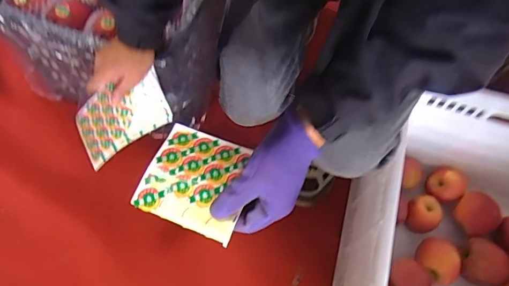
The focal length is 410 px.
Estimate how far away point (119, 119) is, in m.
0.673
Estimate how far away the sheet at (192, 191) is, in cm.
46.4
